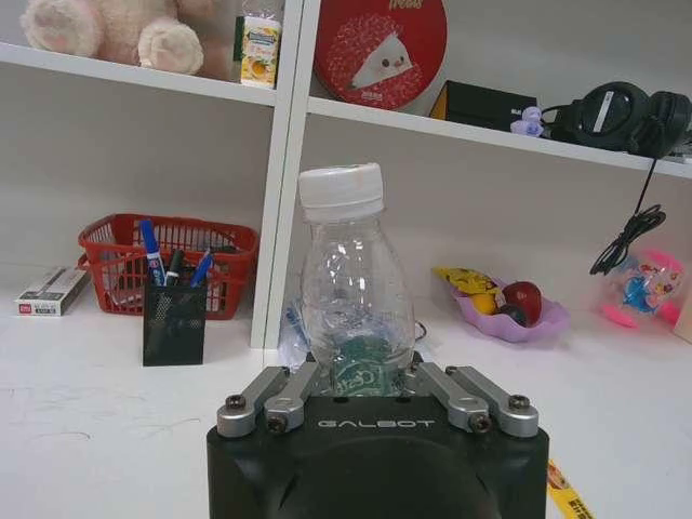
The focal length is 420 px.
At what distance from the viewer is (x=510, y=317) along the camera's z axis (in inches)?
27.97

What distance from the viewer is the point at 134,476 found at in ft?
1.24

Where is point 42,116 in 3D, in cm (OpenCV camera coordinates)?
(-47.9, -23.6, 67.3)

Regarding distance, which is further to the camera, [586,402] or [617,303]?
[617,303]

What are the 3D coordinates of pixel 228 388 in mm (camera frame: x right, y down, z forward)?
(-136, 153, 513)

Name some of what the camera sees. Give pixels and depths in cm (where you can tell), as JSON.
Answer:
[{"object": "purple fruit dish", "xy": [508, 313], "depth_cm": 75.1}, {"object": "clear plastic bottle", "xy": [351, 292]}]

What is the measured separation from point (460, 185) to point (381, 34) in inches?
12.77

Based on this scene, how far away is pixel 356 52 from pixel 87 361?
573 millimetres

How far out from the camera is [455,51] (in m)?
0.74

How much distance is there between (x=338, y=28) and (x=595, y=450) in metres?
0.67

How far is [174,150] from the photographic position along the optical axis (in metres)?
0.72

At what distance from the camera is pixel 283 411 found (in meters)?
0.12

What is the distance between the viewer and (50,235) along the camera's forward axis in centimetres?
73.6

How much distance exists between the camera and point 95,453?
0.39 m

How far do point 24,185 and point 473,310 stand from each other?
31.58 inches

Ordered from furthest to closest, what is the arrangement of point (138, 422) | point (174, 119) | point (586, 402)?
point (174, 119)
point (586, 402)
point (138, 422)

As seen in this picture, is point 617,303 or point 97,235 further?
point 617,303

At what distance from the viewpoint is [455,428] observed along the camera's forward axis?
125 millimetres
